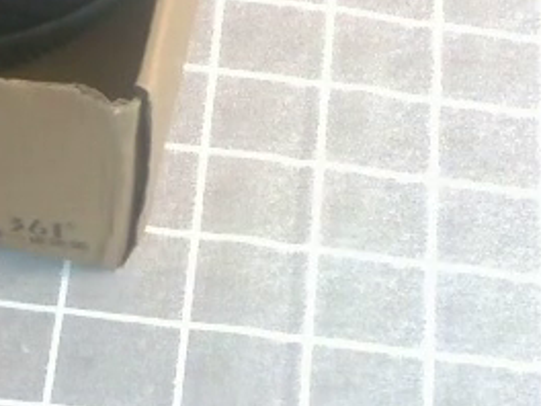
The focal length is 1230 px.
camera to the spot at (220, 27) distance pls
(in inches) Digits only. 21.2
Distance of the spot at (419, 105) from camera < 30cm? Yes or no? no
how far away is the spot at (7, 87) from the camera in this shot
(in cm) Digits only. 36.4
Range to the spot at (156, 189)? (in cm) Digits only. 49.6
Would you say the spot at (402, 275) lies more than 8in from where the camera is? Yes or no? yes
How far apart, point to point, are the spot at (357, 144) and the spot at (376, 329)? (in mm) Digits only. 84
